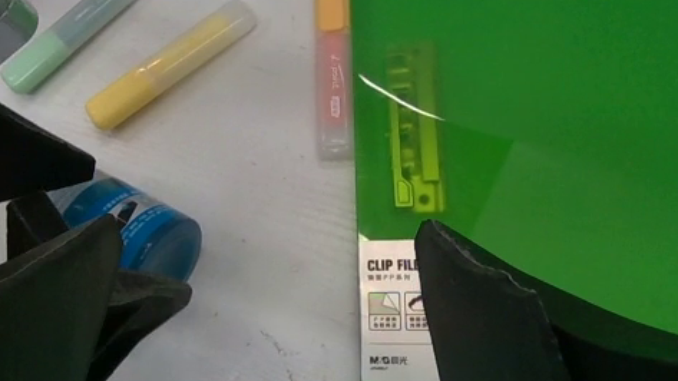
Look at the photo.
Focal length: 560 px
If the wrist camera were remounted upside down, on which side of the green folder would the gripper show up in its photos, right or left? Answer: right
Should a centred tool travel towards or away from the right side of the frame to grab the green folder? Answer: towards
